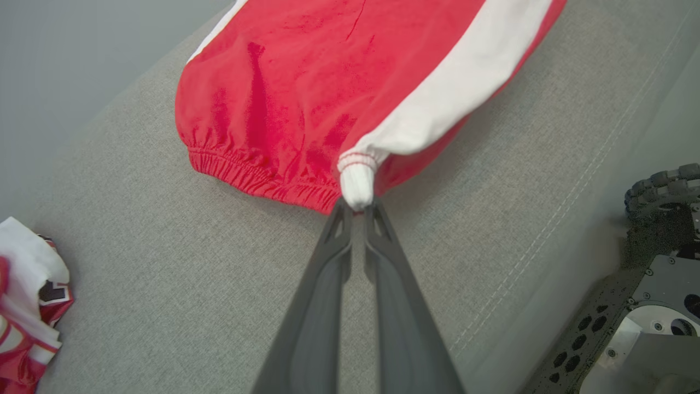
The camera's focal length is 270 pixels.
1. Where along the depth axis is pixel <643, 110>, counting from the camera, in cm?
20
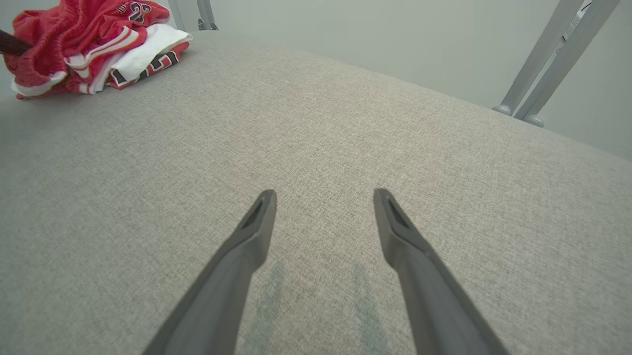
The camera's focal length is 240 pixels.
2. Where along the depth axis is pixel <509, 82>, counting from the camera, in cm?
51
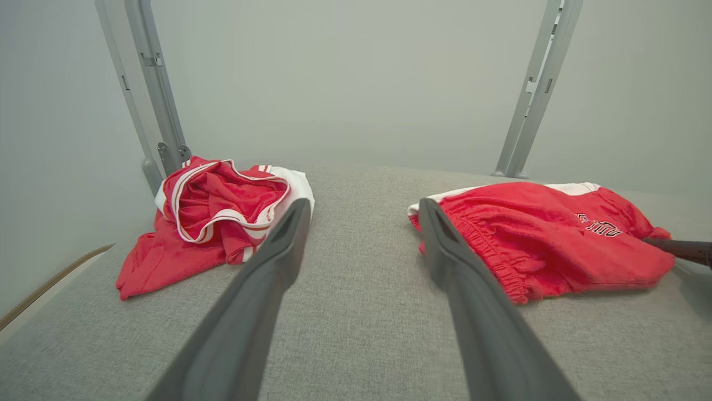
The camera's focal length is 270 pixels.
3. Where along the depth axis is pixel <296, 50>, counting from the camera, in cm?
69
